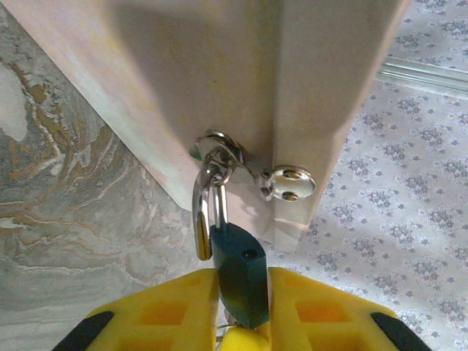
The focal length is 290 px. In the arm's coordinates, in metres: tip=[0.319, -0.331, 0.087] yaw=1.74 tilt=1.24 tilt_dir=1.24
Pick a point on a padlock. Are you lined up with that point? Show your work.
Padlock: at (239, 257)
Where the gripper would land if lowered vertically: (70, 214)
Error right in the image: about 0.002 m
Error up in the image: about 0.016 m (measured parallel to the ground, though from here the point appears below the landing spot)
Image right, in the arm's axes = (cos(yaw), sin(yaw)) = (cos(1.74), sin(1.74)) = (-0.168, 0.986)
Image up, in the arm's axes = (-sin(yaw), cos(yaw)) = (-0.986, -0.168)
Move = error right * image right + error up * image up = 0.002 * (-0.168, 0.986) + 0.016 * (-0.986, -0.168) = (-0.016, -0.001) m
New position = tip + move = (0.319, -0.331) + (-0.016, -0.001) = (0.303, -0.332) m
Length of the move = sqrt((-0.016)^2 + (-0.001)^2) = 0.016 m
Lined up (within 0.02 m)? 0.016 < 0.02, so yes
